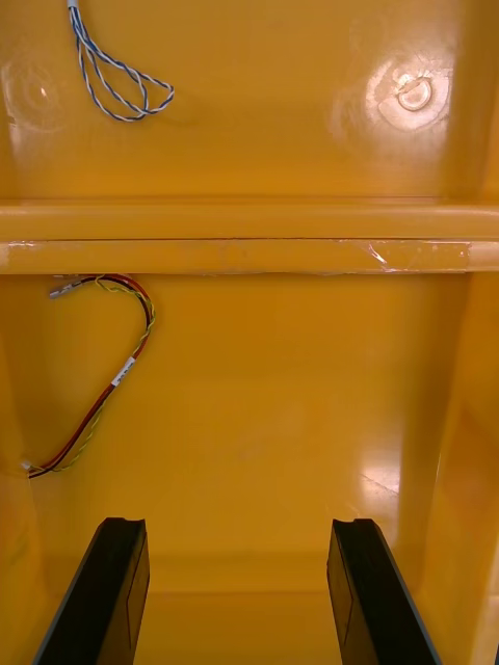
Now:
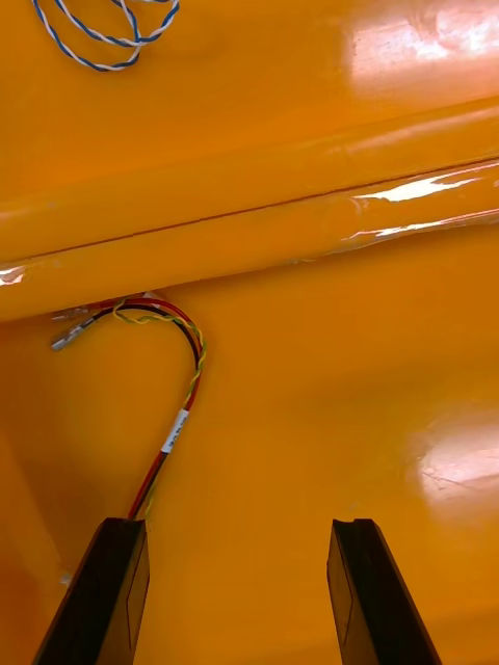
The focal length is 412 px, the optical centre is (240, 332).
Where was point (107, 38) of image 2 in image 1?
[125, 102]
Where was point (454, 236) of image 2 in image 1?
[339, 275]
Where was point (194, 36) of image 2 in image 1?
[183, 110]
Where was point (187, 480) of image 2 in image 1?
[126, 408]
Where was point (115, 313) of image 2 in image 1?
[97, 281]
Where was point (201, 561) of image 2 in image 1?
[125, 471]
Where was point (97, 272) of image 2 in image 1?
[86, 256]
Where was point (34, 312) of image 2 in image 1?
[45, 271]
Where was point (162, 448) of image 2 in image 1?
[112, 381]
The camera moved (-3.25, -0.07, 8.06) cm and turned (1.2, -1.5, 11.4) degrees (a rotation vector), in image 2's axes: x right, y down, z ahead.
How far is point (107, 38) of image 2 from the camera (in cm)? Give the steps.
Match in image 1: (125, 102)
Lens distortion: small
With the camera's turn undone = (125, 102) rotated by (-1.2, 1.5, -11.4) degrees = (96, 141)
Parallax in y = 141 - 38 = 103 px
Pixels from centre = 141 - 332 = -191 px
Depth = (focal length × move down - pixels from centre × move ahead) / parallax = (412 × (-0.07) - (-191) × 8.06) / 103 = (-28.84 - (-1539.46)) / 103 = 1510.62 / 103 = 14.7 cm
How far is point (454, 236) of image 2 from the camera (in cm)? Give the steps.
Match in image 1: (339, 275)
Lens distortion: small
With the camera's turn undone = (339, 275) rotated by (-1.2, 1.5, -11.4) degrees = (338, 264)
Parallax in x = 338 - 454 = -116 px
Pixels from centre = 338 - 240 = 98 px
Depth = (focal length × move right - pixels from centre × move ahead) / parallax = (412 × (-3.25) - 98 × 8.06) / (-116) = (-1339 - 789.88) / (-116) = -2128.88 / (-116) = 18.4 cm
